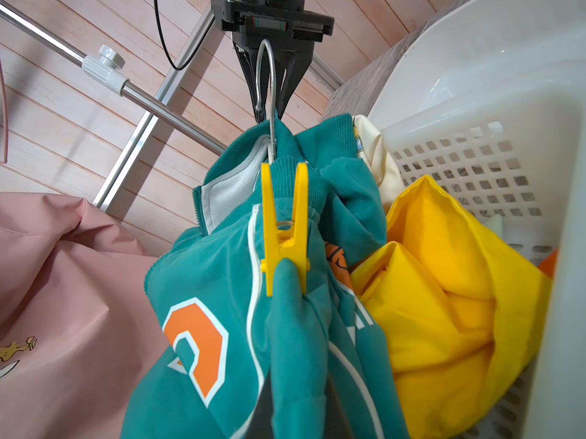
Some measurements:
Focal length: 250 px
1. What is the distance between the camera and point 311,134?
Along the camera's viewing axis, point 311,134 is 8 in out.
2. Of the two, point 450,226 and point 558,135, which one is farther back?
For point 450,226 versus point 558,135, the deeper object is point 450,226.
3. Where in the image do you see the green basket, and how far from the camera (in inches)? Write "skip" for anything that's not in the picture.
skip
4. The teal cloth jacket located at 222,274 — depth? Write "skip" for anything that's not in the picture.
From where the picture was taken, the teal cloth jacket located at 222,274 is about 5 in away.
